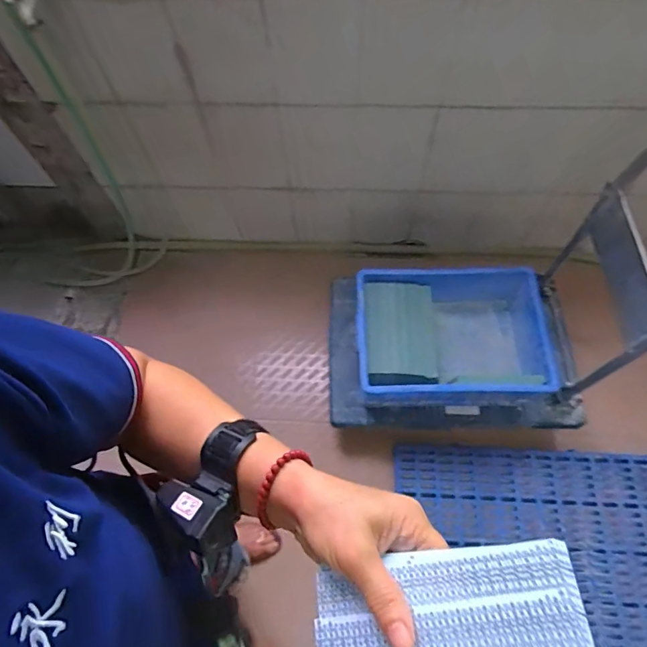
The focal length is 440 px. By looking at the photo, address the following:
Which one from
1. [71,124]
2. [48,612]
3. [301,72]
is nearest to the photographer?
[48,612]

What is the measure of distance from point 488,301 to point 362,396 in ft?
1.522

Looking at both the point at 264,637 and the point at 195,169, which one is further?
the point at 195,169

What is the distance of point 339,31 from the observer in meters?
0.917

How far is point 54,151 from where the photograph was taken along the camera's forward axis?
1250 millimetres

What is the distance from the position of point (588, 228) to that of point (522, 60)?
418 mm

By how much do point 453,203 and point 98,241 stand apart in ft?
3.947

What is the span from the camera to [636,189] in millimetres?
1252

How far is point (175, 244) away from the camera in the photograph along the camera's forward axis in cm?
153.2

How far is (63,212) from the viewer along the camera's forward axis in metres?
1.475

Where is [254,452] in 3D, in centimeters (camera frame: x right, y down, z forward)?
(-5.2, 9.7, 33.5)

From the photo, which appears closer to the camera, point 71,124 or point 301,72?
point 301,72

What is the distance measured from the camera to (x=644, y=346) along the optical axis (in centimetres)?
83.6

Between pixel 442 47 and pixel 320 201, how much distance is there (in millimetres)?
548

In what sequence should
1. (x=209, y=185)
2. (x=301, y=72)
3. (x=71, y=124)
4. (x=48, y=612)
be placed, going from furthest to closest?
(x=209, y=185)
(x=71, y=124)
(x=301, y=72)
(x=48, y=612)

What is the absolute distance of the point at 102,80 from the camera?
3.316 ft

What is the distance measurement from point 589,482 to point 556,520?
0.454ft

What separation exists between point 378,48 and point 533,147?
1.780 feet

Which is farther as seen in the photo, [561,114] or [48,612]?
[561,114]

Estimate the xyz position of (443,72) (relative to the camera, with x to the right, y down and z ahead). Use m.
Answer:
(0.276, -0.577, 1.020)

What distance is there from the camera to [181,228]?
148.7 cm

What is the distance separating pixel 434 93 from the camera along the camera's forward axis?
1076 millimetres

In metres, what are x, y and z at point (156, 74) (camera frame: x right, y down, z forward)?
(-0.367, -0.547, 0.976)
